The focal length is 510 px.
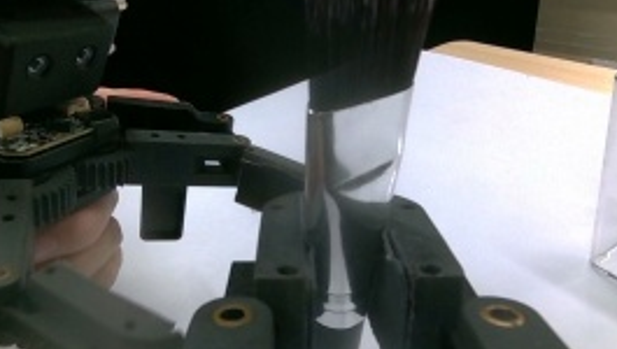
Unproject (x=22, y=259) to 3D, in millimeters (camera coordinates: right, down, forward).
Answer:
(-70, 21, 121)

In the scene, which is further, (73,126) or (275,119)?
(275,119)

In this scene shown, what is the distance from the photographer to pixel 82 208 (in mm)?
182

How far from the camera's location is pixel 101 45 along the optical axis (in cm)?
17.7

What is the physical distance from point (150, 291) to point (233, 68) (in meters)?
0.66

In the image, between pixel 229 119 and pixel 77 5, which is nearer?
pixel 77 5

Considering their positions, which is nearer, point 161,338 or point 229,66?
point 161,338

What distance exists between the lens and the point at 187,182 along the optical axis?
197mm

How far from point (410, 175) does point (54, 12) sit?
257 millimetres

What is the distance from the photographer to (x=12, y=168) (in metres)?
0.15

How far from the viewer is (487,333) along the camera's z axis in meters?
0.07

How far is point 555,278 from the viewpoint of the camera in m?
0.26

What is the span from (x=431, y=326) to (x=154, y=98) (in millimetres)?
175

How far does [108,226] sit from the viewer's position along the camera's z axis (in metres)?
0.20

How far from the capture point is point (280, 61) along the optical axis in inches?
37.49

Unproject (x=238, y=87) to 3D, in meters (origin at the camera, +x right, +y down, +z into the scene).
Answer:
(-0.128, -0.158, 0.927)

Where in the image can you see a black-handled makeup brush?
(369, 98)

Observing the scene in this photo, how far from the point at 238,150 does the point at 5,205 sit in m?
0.09
